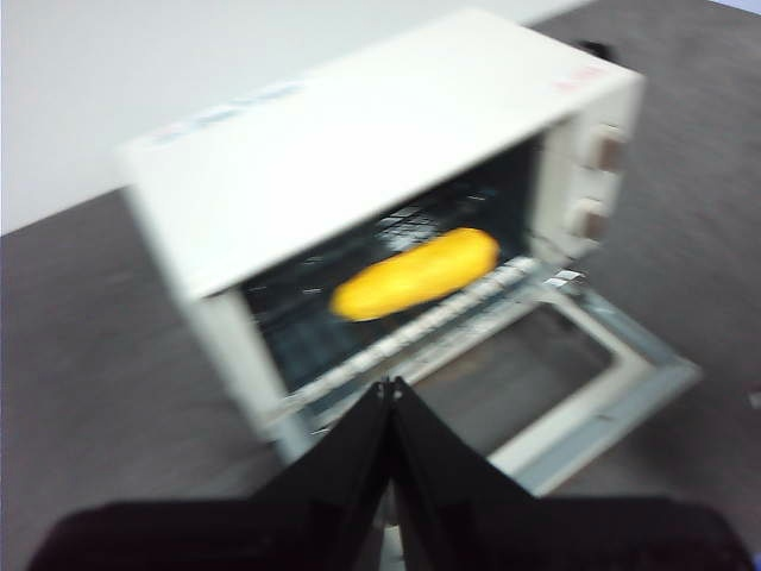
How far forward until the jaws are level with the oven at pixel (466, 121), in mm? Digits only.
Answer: 303
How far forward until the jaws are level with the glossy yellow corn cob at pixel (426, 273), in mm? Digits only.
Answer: 291
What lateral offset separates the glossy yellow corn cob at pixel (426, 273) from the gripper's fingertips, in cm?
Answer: right: 2.8
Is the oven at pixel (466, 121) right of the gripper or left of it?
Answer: right
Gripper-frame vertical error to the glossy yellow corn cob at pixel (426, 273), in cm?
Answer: down: 6.6
